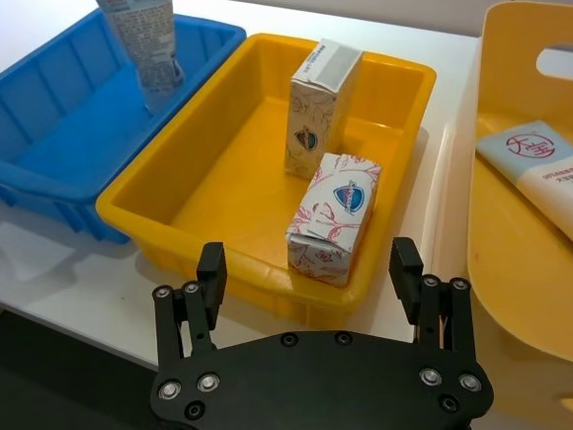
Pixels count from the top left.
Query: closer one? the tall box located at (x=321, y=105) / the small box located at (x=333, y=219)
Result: small box
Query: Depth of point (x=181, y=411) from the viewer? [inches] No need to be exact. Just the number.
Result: 4
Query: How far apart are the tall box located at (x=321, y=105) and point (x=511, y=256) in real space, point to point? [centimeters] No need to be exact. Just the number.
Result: 18
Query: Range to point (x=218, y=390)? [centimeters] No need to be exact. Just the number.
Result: 11
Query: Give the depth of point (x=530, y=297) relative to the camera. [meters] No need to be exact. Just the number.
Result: 0.27
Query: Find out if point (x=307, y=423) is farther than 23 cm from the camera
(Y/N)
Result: N
